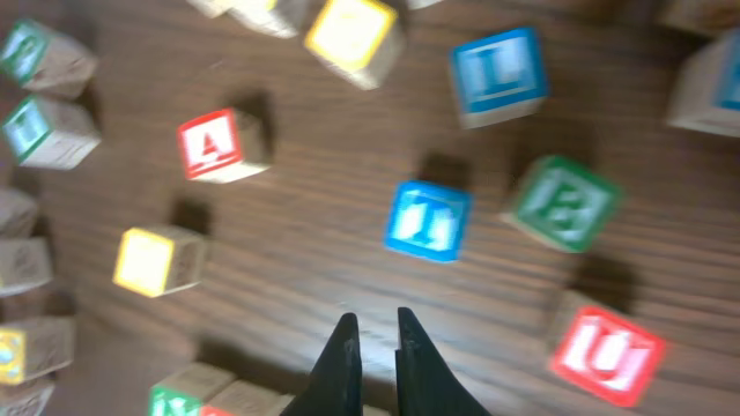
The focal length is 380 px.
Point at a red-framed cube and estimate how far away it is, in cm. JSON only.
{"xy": [220, 138], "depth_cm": 18.6}
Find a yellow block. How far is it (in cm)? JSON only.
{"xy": [147, 249], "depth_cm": 19.6}
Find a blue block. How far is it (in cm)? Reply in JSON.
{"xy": [430, 212], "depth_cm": 16.0}
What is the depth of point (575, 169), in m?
0.147
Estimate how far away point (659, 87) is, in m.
0.166
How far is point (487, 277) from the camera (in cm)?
18.3
